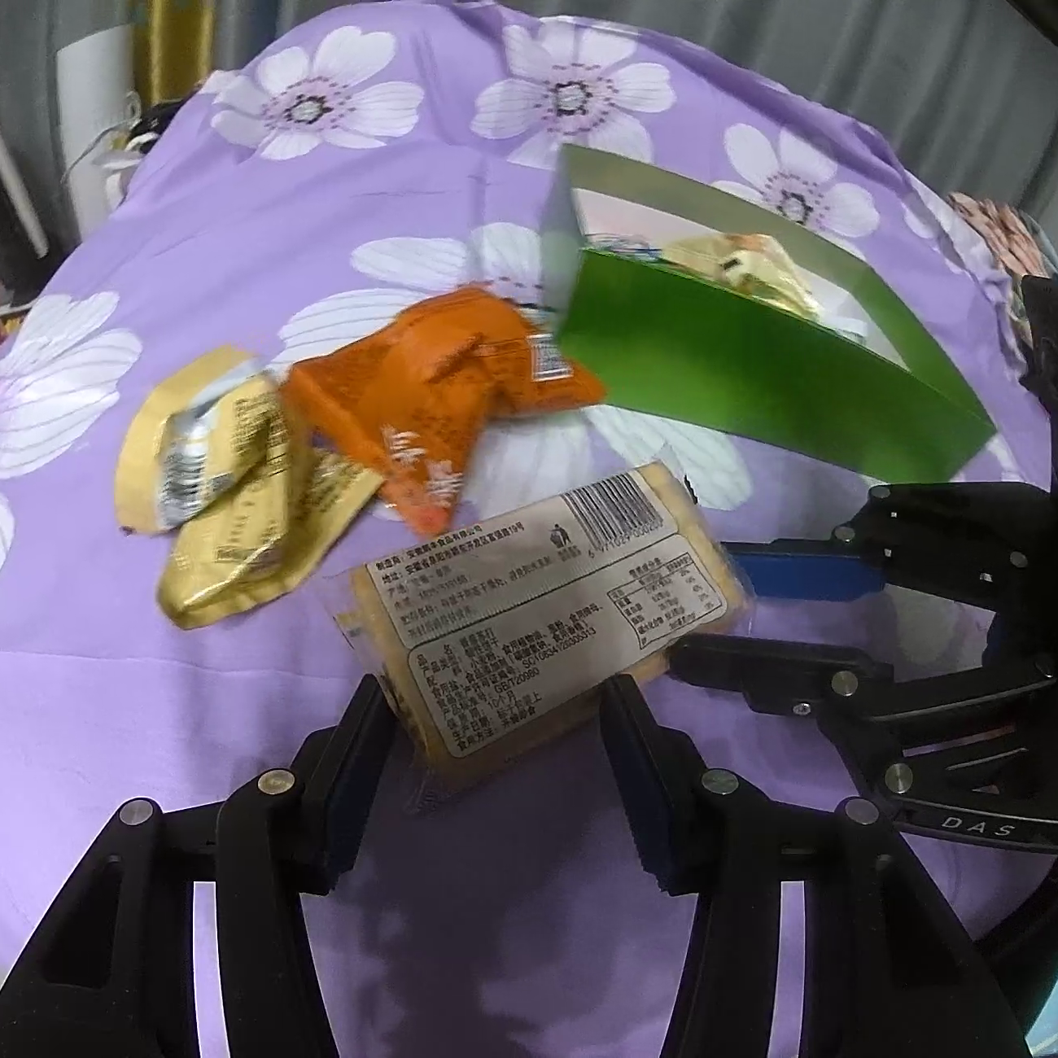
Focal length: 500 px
Horizontally in the photo, is the path from the flat cracker pack to the green box near (x=749, y=383) to the right or to the left?

Right.

For the crumpled yellow packet near (x=229, y=489), the stationary target, which direction must the green box near (x=749, y=383) be moved horizontally in the image?

Left.

With respect to the camera, is the purple flowered cloth near (x=310, y=220) moved farther or closer when it's brought to the orange packet near (x=440, y=391)?

Closer.

Which way, closer to the camera or farther from it, must the flat cracker pack be carried to arrive at the green box near (x=749, y=383)?

Farther.

Which horizontal direction does the crumpled yellow packet near (x=229, y=489) take toward the orange packet near (x=440, y=391) in this image, right or left?

Right.

Moving the purple flowered cloth near (x=310, y=220) horizontally to reach the flat cracker pack: right or left?

Right.

In the image, is the purple flowered cloth near (x=310, y=220) down or up with respect to the flat cracker pack?

Up.

